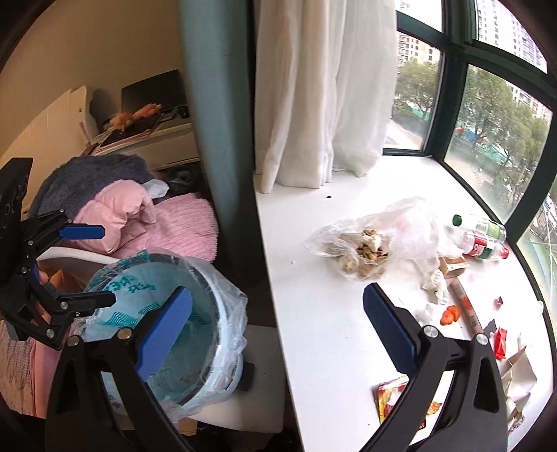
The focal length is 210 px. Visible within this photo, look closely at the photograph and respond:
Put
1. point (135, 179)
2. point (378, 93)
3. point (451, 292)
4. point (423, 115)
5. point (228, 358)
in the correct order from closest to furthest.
point (228, 358) → point (451, 292) → point (378, 93) → point (135, 179) → point (423, 115)

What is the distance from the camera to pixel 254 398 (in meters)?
0.378

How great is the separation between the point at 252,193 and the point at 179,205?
237 millimetres

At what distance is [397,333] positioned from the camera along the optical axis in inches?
2.84

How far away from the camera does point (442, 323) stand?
0.928ft

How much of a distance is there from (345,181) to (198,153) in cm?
40.9

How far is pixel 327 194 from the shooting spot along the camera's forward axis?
1.768 ft

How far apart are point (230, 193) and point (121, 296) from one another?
402mm

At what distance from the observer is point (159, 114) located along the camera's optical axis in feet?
2.215

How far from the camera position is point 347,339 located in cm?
29.3

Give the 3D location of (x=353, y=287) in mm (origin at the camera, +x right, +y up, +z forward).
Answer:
(139, -103, 359)

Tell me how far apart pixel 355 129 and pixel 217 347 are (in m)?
0.554

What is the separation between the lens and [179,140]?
0.626 m

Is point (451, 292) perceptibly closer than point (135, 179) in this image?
Yes

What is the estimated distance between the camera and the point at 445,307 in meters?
0.305

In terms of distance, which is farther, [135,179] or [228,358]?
[135,179]

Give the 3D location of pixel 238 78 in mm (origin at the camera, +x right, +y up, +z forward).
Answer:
(-88, 351, 396)

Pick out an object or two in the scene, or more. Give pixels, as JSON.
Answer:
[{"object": "plastic bottle", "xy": [484, 236]}, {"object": "white chair", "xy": [69, 257]}]
